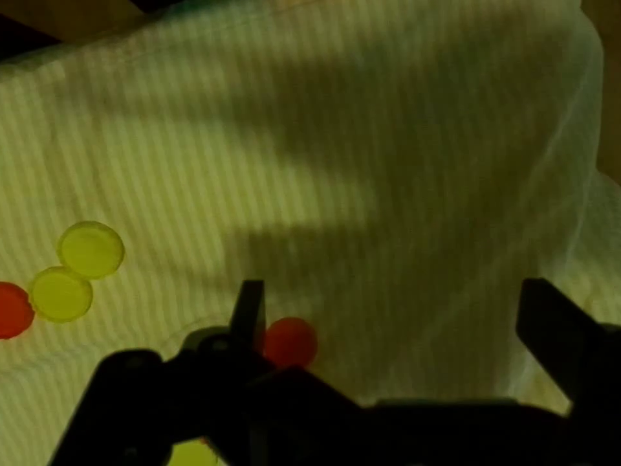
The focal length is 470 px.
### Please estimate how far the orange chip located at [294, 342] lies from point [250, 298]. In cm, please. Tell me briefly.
That's roughly 13.9 centimetres.

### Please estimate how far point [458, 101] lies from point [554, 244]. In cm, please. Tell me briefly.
That's roughly 9.0 centimetres.

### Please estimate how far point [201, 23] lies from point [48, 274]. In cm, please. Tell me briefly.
That's roughly 15.5 centimetres.

